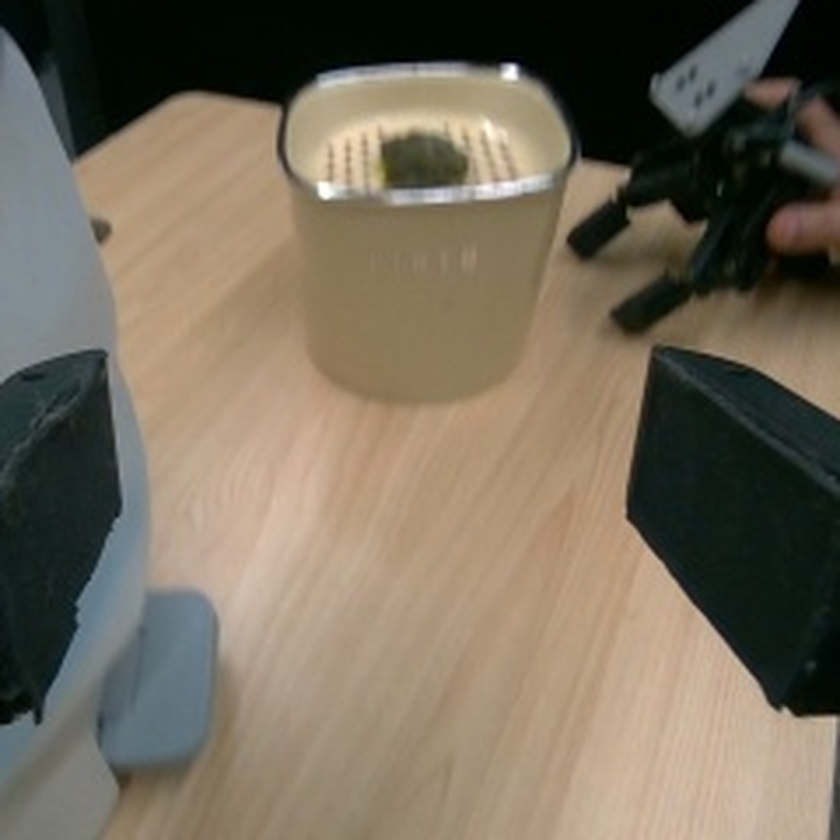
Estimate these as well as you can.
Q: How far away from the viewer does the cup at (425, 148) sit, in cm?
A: Approx. 39.6 cm.
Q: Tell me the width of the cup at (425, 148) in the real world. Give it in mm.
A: Approx. 124 mm.
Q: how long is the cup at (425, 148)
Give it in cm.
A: Approx. 19.0 cm.
